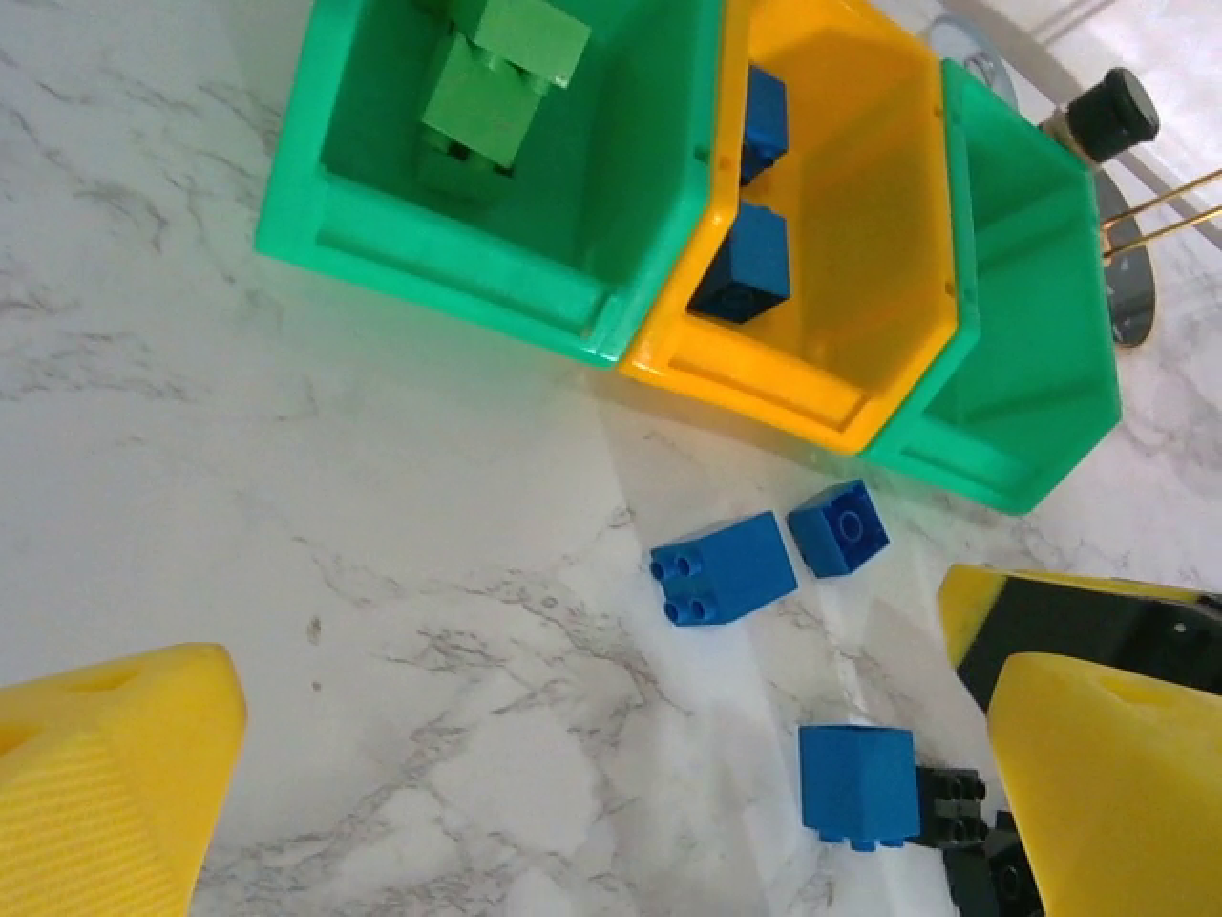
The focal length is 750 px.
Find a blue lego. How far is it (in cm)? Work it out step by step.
Pixel: (718, 574)
Opposite edges: (664, 594), (788, 554)
Span in pixels = √((788 - 664)² + (594 - 554)²) = 130 px
Physical span ≈ 4.9 cm
Distance = focal length · physical span / span in pixels = 750 · 4.9 / 130 = 28.3 cm
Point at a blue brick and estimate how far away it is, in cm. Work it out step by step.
Pixel: (837, 530)
Opposite edges: (820, 493), (855, 567)
Span in pixels = √((855 - 820)² + (567 - 493)²) = 82 px
Physical span ≈ 3.5 cm
Distance = focal length · physical span / span in pixels = 750 · 3.5 / 82 = 32.0 cm
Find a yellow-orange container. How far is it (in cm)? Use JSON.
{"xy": [812, 344], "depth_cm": 34.5}
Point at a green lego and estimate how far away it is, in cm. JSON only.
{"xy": [537, 37], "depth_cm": 22.0}
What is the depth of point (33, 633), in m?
0.188
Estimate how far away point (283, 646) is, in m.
0.217
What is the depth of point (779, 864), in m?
0.287
